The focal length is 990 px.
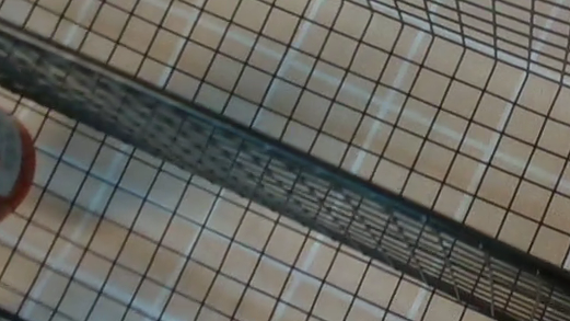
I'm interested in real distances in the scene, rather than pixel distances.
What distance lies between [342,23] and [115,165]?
118 millimetres

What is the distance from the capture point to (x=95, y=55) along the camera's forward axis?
46.3 centimetres

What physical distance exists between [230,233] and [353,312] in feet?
0.207

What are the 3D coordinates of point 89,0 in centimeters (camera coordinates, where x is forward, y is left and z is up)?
(47.1, 8.9, 7.4)

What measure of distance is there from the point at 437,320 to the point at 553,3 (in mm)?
144

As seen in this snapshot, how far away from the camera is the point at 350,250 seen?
41.2cm

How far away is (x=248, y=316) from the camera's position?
41.6 centimetres

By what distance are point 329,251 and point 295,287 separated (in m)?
0.021

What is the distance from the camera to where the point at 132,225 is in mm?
438

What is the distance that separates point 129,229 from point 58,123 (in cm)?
6.0

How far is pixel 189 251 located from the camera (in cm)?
42.8

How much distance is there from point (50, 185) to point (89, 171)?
0.061 feet

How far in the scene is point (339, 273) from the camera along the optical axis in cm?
41.1

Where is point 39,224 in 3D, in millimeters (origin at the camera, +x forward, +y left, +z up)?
(449, 106, -28)

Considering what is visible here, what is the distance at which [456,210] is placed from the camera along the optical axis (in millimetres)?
410

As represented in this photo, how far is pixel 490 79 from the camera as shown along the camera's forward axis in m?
0.419

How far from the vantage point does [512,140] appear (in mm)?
411

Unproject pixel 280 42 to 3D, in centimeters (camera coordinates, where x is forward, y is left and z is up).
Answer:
(44.4, 0.2, 5.3)
